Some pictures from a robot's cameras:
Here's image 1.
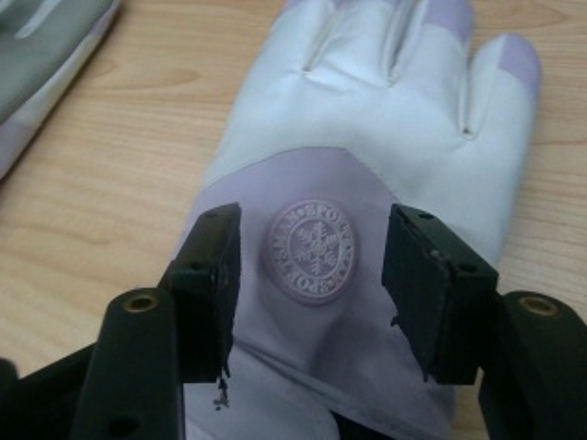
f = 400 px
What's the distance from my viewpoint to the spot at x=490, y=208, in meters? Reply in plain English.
I'd say 0.106 m.
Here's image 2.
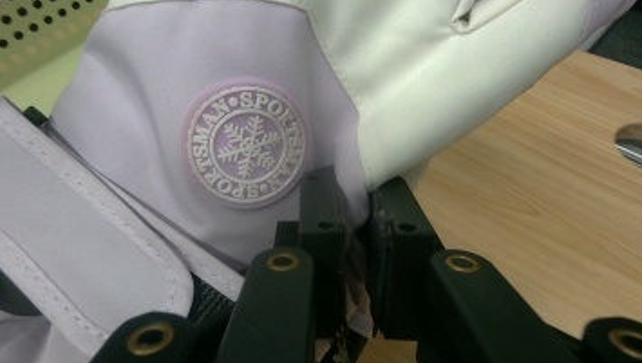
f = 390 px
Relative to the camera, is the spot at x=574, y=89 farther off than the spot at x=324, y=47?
yes
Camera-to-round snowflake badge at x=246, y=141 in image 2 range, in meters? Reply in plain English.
The camera is 0.087 m from the round snowflake badge at x=246, y=141 in image 2.
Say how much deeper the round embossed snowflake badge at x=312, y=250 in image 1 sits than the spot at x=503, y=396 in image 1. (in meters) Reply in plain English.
Something like 0.035 m.
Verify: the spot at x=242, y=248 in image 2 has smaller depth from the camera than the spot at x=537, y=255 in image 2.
yes
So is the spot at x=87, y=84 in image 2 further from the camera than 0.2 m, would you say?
no
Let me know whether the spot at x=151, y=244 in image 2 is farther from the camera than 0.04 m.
yes
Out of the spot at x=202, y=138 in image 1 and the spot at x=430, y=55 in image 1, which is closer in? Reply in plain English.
The spot at x=430, y=55 in image 1 sits closer.
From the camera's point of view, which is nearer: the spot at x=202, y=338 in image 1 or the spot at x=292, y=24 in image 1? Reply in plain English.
Going with the spot at x=202, y=338 in image 1.
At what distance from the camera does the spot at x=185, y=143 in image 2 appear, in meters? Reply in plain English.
Close to 0.085 m.
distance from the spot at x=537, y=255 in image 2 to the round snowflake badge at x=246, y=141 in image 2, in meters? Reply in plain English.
Somewhere around 0.223 m.
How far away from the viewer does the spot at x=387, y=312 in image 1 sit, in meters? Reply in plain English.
0.097 m, roughly.
